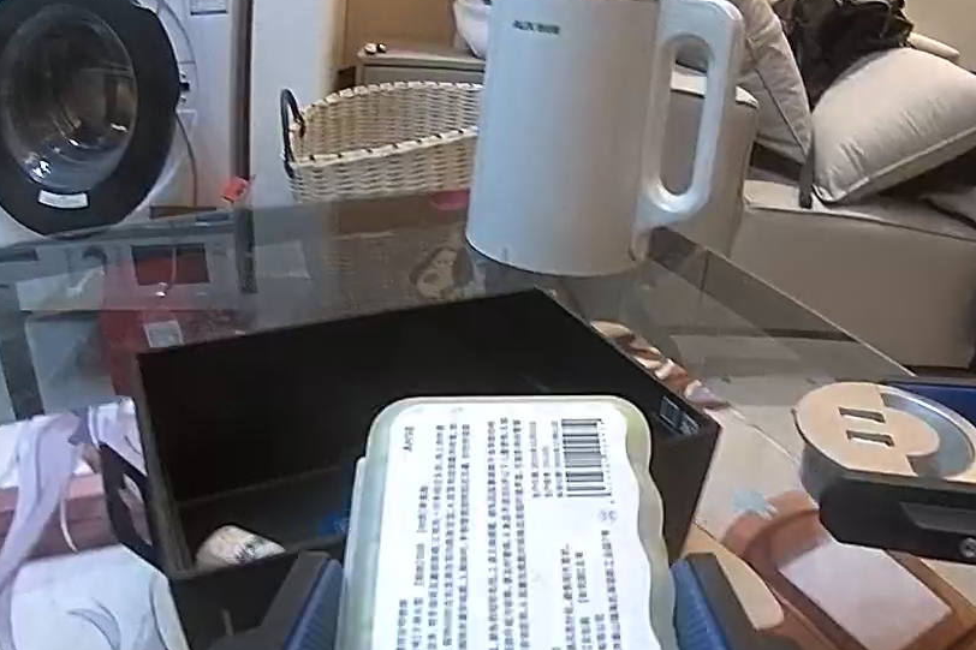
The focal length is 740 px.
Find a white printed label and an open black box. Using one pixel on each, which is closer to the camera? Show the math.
White printed label: at (521, 610), depth ≈ 10.9 cm
Open black box: at (255, 430), depth ≈ 28.1 cm
Comparison: 10.9 < 28.1
Closer to the camera: white printed label
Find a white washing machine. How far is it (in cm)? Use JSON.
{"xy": [94, 71], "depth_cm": 115.5}
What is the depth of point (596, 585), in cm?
11.2
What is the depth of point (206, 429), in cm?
26.8
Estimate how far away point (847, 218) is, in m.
1.197
